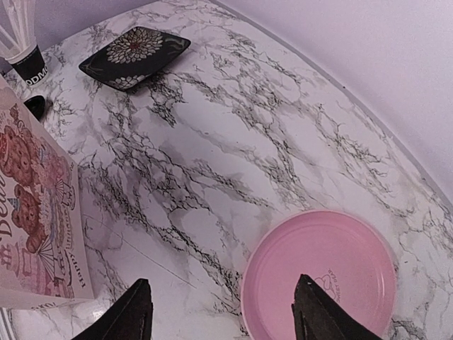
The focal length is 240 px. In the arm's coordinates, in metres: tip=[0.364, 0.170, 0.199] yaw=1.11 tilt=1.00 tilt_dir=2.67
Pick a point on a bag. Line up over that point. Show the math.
Bag: pixel (43, 258)
Where the gripper would land: (219, 297)
Gap right in the picture ≈ -0.171 m
Gap up in the picture ≈ 0.016 m
Picture right, in the arm's axes = (cos(yaw), sin(yaw)) = (cos(1.11), sin(1.11)) = (0.445, 0.896)
Picture up, in the arm's axes = (-sin(yaw), cos(yaw)) = (-0.896, 0.445)
Move = gap right × picture right + gap up × picture up = -0.171 × (0.445, 0.896) + 0.016 × (-0.896, 0.445) = (-0.090, -0.146) m
New position = tip + move = (0.364, 0.170) + (-0.090, -0.146) = (0.274, 0.024) m
Length of the move = √((-0.090)² + (-0.146)²) = 0.172 m
Lined up already (within 0.02 m)? 0.172 ≥ 0.02, so no
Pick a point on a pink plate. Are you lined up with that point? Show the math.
Pink plate: pixel (329, 246)
Where the gripper would land: (219, 297)
Gap right in the picture ≈ 0.139 m
Gap up in the picture ≈ 0.055 m
Picture right, in the arm's axes = (cos(yaw), sin(yaw)) = (cos(1.11), sin(1.11)) = (0.445, 0.896)
Picture up, in the arm's axes = (-sin(yaw), cos(yaw)) = (-0.896, 0.445)
Move = gap right × picture right + gap up × picture up = 0.139 × (0.445, 0.896) + 0.055 × (-0.896, 0.445) = (0.013, 0.149) m
New position = tip + move = (0.364, 0.170) + (0.013, 0.149) = (0.377, 0.319) m
Length of the move = √(0.013² + 0.149²) = 0.150 m
Lined up (within 0.02 m)? 0.150 ≥ 0.02, so no
